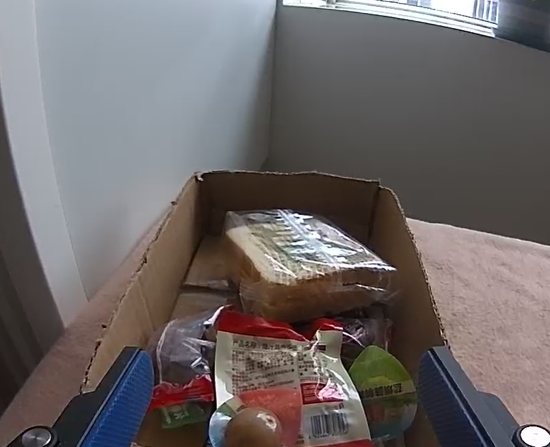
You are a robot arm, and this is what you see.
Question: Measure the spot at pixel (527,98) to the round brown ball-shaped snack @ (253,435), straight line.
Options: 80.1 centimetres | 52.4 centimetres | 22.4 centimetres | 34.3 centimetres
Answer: 80.1 centimetres

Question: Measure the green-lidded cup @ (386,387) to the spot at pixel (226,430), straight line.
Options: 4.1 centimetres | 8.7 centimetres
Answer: 8.7 centimetres

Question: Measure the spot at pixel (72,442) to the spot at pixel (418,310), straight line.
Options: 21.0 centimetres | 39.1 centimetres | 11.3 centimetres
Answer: 21.0 centimetres

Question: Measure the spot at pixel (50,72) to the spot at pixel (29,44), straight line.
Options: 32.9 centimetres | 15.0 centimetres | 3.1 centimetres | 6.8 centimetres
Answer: 3.1 centimetres

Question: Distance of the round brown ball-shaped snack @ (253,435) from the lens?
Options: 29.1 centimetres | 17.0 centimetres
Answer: 17.0 centimetres

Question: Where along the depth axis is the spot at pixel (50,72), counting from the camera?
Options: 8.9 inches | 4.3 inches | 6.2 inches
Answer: 8.9 inches

